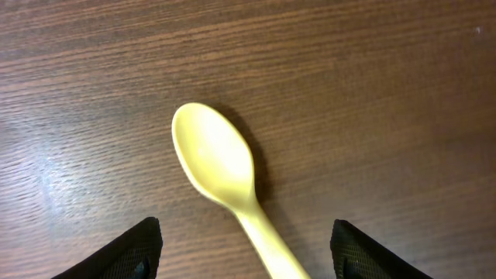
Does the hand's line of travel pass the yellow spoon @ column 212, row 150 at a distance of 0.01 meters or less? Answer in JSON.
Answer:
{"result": false}
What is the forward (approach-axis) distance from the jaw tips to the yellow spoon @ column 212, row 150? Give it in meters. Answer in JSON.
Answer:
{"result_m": 0.044}
